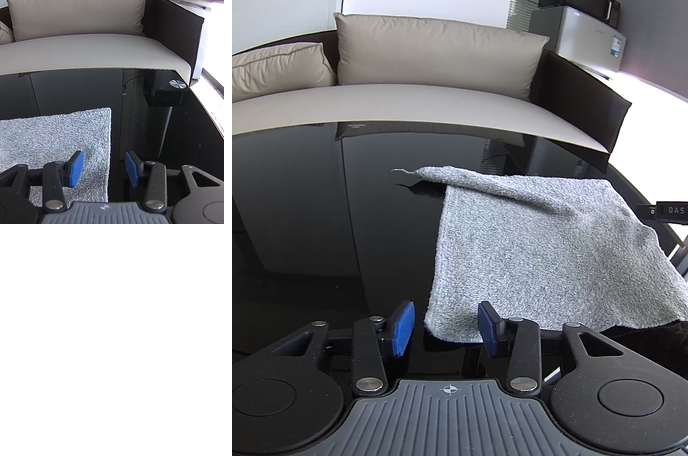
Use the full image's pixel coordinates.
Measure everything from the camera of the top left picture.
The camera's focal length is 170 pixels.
[request] Which is farther from the spot the photo was taken from, the silver disc near (x=178, y=84) or the surface at (x=180, y=181)?
[reply] The silver disc near (x=178, y=84)
[request] Is the surface at (x=97, y=83) further back in the scene than the surface at (x=7, y=30)? Answer yes or no.
[reply] No
[request] What's the camera's distance to the surface at (x=208, y=101)? Roughly is fine. Spell it out.
[reply] One hundred seventeen centimetres
[request] Judge whether the surface at (x=108, y=86) lies more than 70 centimetres away from the camera. Answer yes or no.
[reply] No
[request] Is the camera closer to the surface at (x=218, y=88) than to the surface at (x=69, y=182)? Answer yes or no.
[reply] No
[request] How much is the distance from the silver disc near (x=178, y=84) to the surface at (x=218, y=88)? Roughly is fine. Spell it out.
[reply] One hundred twenty-eight centimetres
